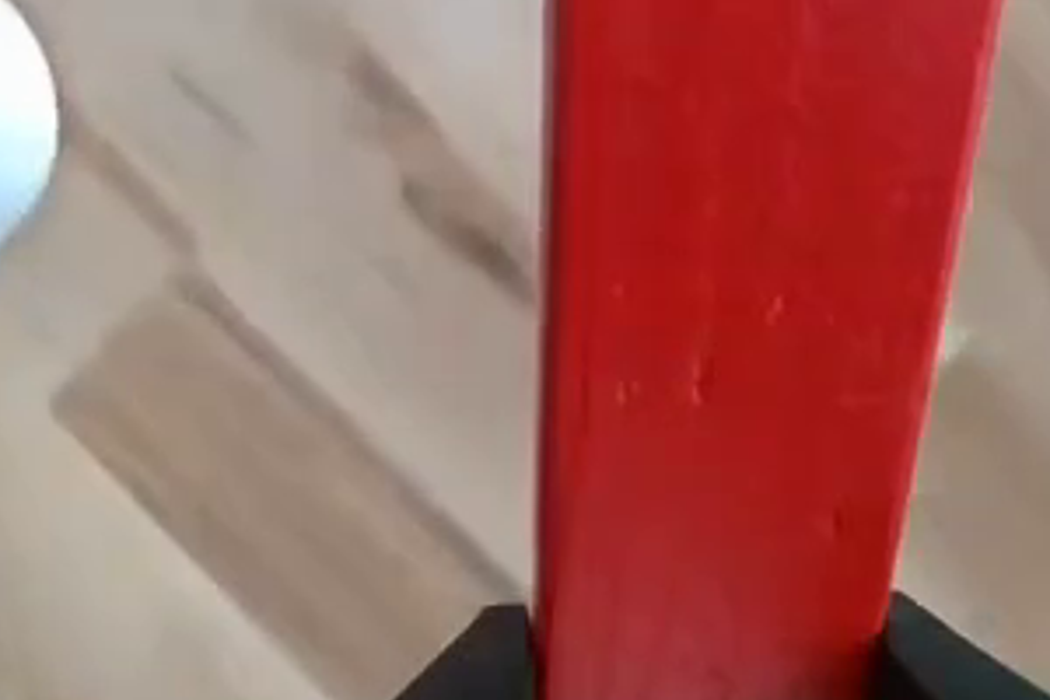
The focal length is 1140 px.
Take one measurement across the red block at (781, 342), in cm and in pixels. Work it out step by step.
Real size ≈ 2.7 cm
Opposite edges: (547, 336), (932, 346)
Size in pixels = √((932 − 547)² + (346 − 336)²) = 385 px
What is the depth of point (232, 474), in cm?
21.0
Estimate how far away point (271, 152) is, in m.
0.196
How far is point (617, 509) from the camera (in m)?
0.086
